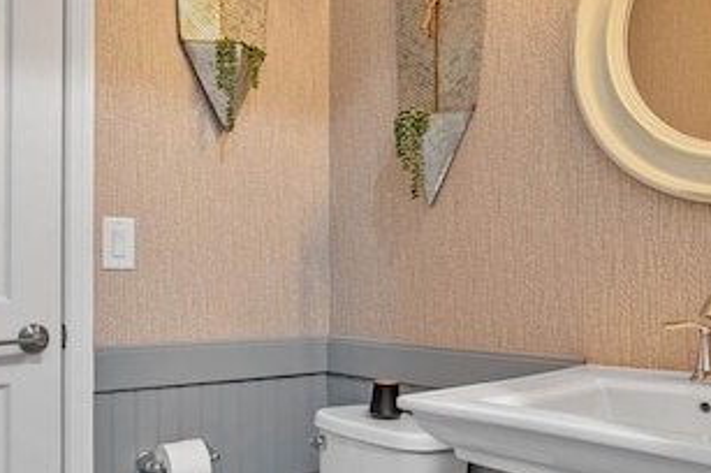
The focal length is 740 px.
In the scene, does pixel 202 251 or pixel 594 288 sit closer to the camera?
pixel 594 288

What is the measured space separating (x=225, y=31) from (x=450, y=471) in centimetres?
117

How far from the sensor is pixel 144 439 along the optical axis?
1680mm

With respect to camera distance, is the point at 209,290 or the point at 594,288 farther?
the point at 209,290

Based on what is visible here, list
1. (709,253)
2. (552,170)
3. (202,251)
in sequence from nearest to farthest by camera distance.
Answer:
(709,253) → (552,170) → (202,251)

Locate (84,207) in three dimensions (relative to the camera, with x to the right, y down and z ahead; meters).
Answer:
(-0.60, -0.06, 1.61)

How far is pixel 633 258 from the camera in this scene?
4.56 ft

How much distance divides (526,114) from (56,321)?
1.09m

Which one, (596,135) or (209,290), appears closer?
(596,135)

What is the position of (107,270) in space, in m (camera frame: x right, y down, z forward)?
(-0.57, 0.08, 1.66)

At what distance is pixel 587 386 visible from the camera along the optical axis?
1259mm

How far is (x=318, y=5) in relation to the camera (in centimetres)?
208

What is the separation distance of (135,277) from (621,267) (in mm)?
1046

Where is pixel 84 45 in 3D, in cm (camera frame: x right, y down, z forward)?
(-60, -42, 163)

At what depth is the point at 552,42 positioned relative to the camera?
1.55 m

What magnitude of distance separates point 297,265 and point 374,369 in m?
0.35

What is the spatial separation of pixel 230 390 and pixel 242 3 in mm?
972

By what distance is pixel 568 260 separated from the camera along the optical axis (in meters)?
1.49

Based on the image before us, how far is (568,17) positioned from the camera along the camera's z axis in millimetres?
1523

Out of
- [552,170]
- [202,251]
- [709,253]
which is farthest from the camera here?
[202,251]

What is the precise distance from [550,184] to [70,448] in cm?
116

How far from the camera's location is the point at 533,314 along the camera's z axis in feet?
5.04

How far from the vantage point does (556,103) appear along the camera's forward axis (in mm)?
1528
